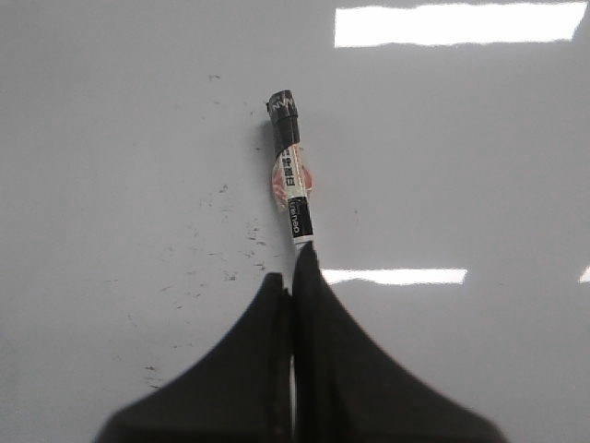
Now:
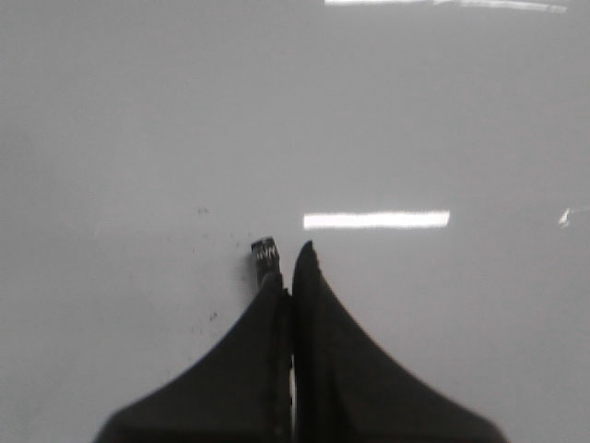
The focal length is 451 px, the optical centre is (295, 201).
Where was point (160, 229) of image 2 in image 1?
[168, 95]
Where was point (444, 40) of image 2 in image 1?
out of view
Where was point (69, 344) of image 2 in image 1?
[61, 214]
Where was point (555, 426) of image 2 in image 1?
out of view
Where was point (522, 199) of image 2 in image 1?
[562, 68]
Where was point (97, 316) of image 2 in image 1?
[94, 184]
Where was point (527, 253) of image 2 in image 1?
[574, 123]
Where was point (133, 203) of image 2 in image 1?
[140, 68]
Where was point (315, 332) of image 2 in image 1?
on the gripper
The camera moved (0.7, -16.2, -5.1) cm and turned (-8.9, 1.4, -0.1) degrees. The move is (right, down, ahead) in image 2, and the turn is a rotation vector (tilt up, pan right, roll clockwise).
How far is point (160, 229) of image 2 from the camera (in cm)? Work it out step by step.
Same point in image 1: (168, 95)
Lens distortion: small
Without the rotation = (168, 95) rotated by (8.9, -1.4, 0.1) degrees = (149, 16)
Shift in y = 16 - 229 = -213 px
Pixels from centre = 16 - 201 = -185 px
Depth = (focal length × move down - pixels from centre × move ahead) / shift = (451 × (-16.2) - (-185) × (-5.1)) / (-213) = (-7306.2 - 943.5) / (-213) = -8249.7 / (-213) = 38.7 cm
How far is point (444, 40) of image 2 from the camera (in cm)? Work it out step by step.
Same point in image 1: out of view, so can't triangulate
Estimated depth ≈ 41.1 cm
